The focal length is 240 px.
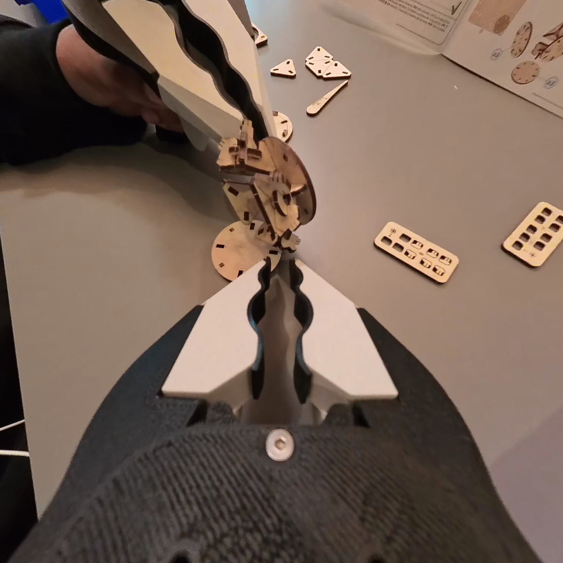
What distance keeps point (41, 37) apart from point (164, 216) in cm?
15.6

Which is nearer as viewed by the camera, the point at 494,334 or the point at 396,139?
the point at 494,334

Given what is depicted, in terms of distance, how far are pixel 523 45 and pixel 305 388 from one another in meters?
0.34

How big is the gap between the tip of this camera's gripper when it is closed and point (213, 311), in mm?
71

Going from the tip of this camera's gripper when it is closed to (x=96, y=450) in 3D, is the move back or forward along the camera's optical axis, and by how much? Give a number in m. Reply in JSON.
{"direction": "back", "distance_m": 0.101}

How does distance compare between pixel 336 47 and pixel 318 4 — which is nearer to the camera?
pixel 336 47

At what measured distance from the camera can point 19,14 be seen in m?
0.36

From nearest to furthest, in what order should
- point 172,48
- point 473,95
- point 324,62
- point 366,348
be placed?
point 366,348 → point 172,48 → point 473,95 → point 324,62

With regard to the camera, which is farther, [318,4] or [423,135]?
[318,4]

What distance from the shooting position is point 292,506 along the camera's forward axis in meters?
0.04

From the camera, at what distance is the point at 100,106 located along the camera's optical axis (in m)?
0.20

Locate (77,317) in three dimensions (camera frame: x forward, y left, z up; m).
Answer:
(0.171, 0.148, -0.026)

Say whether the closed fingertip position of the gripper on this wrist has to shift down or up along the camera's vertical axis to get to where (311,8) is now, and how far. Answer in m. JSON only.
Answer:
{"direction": "up", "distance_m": 0.338}

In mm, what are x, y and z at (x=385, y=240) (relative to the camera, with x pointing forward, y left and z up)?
(176, -77, 31)

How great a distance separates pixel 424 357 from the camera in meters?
0.14

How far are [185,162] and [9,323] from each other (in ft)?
0.63

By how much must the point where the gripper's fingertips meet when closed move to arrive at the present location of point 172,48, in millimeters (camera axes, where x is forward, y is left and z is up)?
(-33, 55, 104)

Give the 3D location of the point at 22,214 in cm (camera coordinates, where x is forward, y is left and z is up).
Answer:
(21.2, 23.2, 6.0)

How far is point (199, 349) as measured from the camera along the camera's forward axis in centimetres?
7.6

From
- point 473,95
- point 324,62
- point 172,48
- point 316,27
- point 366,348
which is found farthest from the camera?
point 316,27

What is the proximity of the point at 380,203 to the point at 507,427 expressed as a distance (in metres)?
0.16

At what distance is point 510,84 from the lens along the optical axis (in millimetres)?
219

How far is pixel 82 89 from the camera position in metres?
0.19

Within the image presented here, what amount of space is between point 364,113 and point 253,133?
153mm

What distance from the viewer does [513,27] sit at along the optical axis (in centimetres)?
20.5

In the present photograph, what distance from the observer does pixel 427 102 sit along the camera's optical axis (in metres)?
0.23

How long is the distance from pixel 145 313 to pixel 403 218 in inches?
8.02
